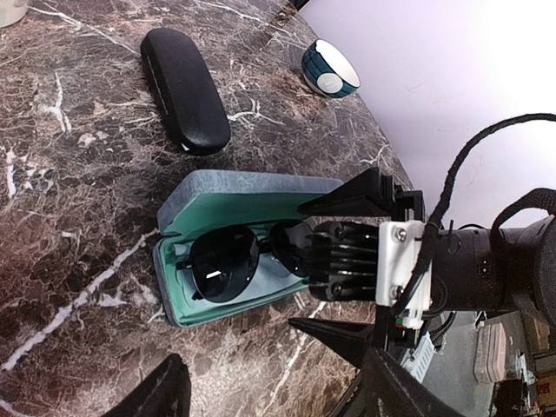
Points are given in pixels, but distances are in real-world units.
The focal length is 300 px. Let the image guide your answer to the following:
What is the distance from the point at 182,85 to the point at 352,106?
16.77 inches

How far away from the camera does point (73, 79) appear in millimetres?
216

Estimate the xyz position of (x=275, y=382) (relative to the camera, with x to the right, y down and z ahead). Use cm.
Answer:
(0.5, 15.1, 23.2)

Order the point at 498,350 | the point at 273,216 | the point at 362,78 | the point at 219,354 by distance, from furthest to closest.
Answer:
the point at 362,78
the point at 498,350
the point at 273,216
the point at 219,354

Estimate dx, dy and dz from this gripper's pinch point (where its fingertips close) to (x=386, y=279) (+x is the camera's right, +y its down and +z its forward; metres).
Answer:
(0.046, -0.025, 0.024)

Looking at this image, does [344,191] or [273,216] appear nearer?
[344,191]

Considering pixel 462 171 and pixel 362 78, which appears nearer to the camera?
pixel 462 171

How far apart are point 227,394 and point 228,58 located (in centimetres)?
39.6

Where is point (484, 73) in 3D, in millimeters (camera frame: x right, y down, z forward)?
(490, -312, 513)

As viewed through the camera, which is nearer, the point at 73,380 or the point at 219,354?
the point at 73,380

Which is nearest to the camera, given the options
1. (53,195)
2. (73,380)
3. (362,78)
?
(73,380)

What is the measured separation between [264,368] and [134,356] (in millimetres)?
112

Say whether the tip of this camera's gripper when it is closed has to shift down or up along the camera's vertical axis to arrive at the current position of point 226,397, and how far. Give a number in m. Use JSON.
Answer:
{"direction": "down", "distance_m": 0.092}

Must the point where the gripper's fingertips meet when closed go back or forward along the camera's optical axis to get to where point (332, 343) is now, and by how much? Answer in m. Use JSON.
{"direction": "forward", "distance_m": 0.097}

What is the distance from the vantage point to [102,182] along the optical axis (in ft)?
0.680

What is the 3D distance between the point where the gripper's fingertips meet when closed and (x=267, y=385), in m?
0.164

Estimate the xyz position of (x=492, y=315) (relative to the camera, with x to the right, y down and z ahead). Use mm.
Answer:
(595, 285, 613)

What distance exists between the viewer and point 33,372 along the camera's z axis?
12.5cm

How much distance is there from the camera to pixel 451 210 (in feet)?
2.151

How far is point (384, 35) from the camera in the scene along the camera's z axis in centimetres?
63.3

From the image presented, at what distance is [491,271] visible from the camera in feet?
0.475

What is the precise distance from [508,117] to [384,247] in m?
0.669

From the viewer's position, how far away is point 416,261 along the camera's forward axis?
12.6cm

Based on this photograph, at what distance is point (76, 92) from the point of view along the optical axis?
215mm

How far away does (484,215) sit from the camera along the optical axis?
0.604 metres

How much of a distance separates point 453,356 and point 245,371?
0.481 m

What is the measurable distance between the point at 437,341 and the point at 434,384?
0.081 meters
